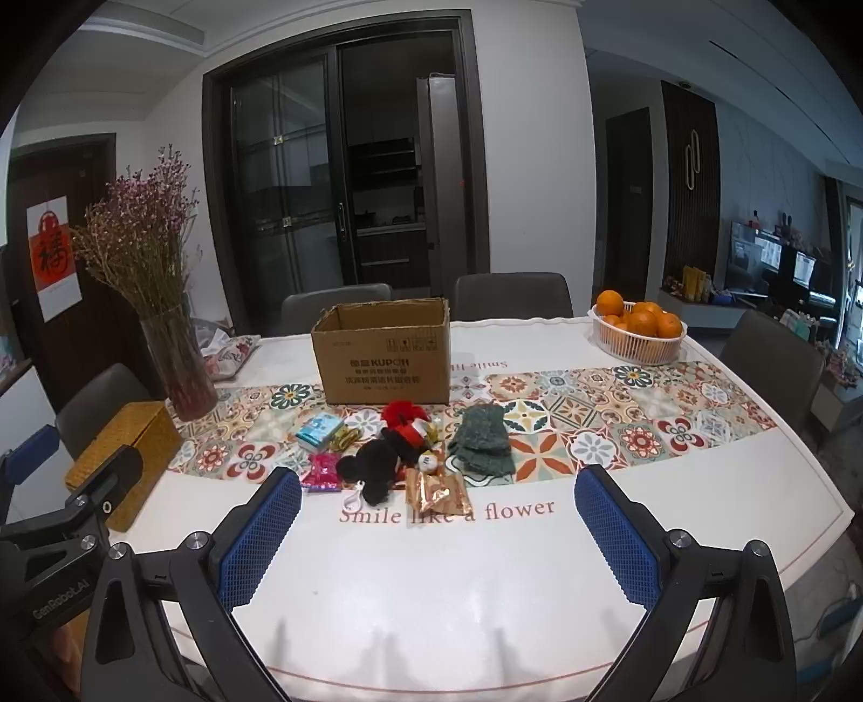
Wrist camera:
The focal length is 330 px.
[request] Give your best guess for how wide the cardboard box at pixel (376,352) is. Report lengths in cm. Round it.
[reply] About 23 centimeters, judging by the image.
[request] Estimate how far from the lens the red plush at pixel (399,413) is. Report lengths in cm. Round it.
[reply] 48 centimeters or so.
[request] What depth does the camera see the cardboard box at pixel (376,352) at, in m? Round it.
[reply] Close to 0.55 meters.
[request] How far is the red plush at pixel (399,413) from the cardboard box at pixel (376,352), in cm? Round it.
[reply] About 13 centimeters, straight-line.
